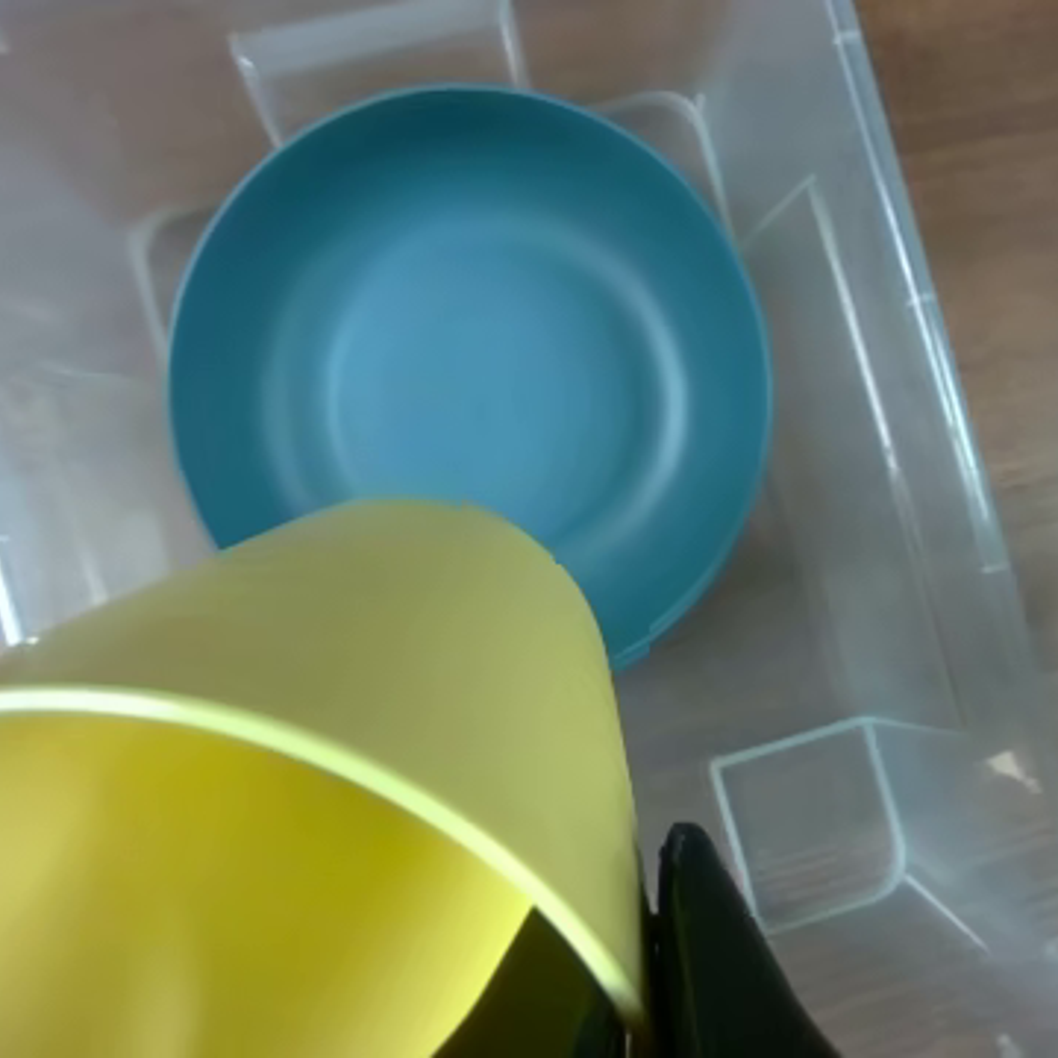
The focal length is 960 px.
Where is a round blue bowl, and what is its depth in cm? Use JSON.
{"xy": [477, 351], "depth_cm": 37.2}
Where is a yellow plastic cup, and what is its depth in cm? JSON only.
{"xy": [213, 794], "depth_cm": 12.7}
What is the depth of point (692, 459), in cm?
36.8
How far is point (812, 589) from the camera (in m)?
0.402
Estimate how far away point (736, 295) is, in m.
0.343
